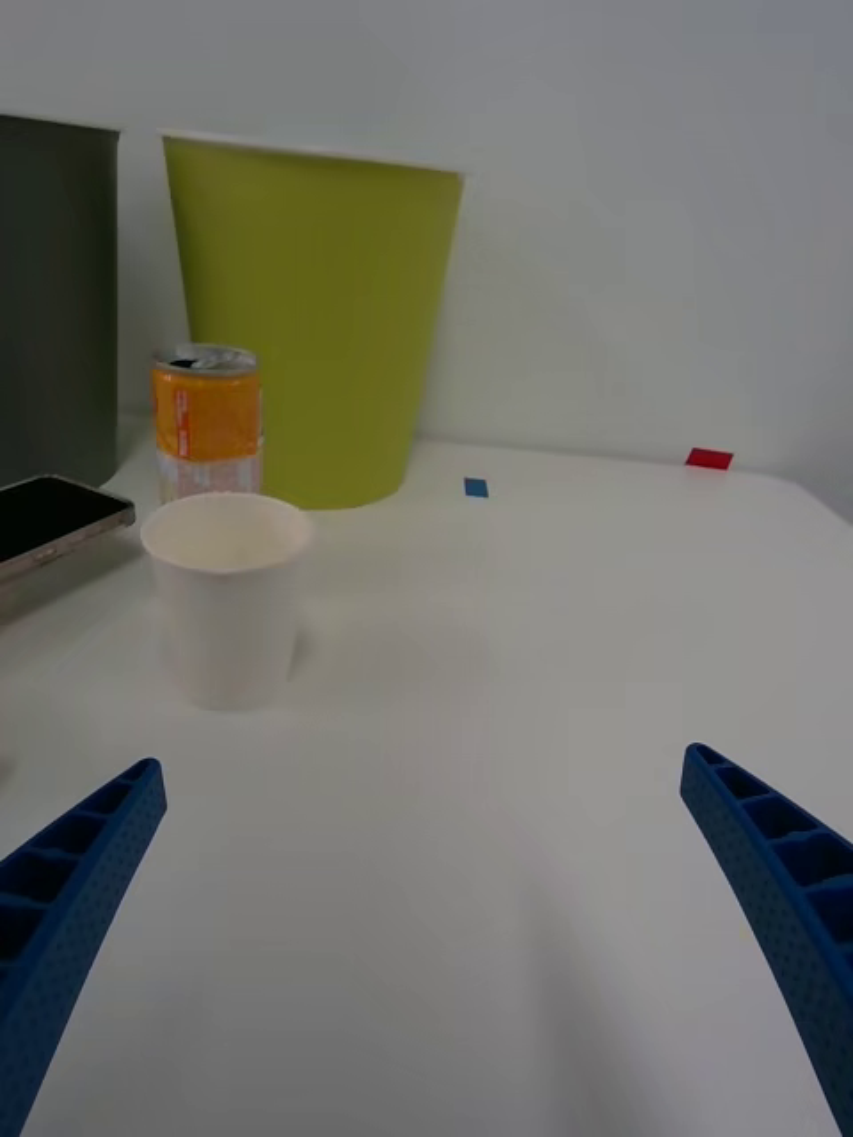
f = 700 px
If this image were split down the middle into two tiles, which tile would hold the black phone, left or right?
left
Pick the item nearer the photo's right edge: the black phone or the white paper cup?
the white paper cup
